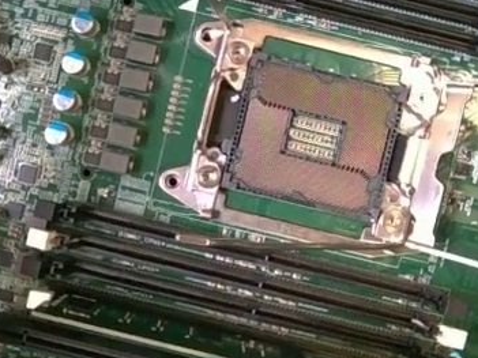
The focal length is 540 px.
### Assuming grippers parked at each side edge of the image and the closer one picks things up, will the right gripper pick up the CPU socket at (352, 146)?
yes

### Between the CPU socket and the image centre, which has the larger pixel x-coordinate, the centre or the object?
the object

